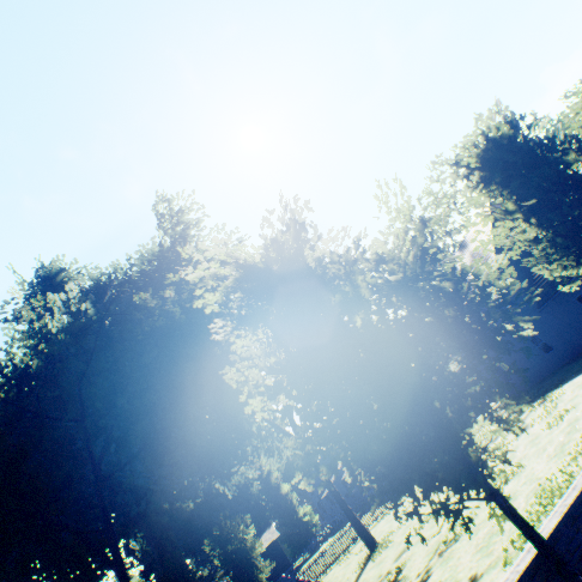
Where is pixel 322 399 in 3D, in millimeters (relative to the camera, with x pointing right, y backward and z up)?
(435, -5286, -1469)

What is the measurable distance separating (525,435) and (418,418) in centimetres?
1568

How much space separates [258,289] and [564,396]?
59.2 ft

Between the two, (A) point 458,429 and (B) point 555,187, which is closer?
(A) point 458,429

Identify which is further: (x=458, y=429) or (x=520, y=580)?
(x=520, y=580)

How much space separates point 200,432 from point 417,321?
88.9 feet

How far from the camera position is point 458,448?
5.20 meters

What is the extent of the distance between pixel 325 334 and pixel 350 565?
24.6 m

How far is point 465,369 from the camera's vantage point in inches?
208

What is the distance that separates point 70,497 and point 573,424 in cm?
2353

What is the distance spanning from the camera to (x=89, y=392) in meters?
17.8

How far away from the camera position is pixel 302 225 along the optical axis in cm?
669

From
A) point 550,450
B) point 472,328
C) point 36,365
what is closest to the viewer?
point 472,328

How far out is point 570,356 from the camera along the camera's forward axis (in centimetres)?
2451

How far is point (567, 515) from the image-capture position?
6.75 meters

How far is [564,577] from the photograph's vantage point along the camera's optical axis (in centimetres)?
470

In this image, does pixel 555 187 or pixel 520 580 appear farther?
pixel 555 187

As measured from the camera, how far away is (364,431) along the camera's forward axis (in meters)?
5.24

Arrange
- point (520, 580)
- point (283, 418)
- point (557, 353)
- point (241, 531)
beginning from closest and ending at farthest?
point (283, 418)
point (520, 580)
point (557, 353)
point (241, 531)

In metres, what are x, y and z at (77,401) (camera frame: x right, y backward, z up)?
(-10.09, -18.41, -5.20)

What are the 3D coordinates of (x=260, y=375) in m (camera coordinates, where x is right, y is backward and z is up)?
(-0.50, -6.41, -1.39)

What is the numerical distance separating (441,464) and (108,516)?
61.3ft

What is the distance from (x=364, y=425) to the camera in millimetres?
5083
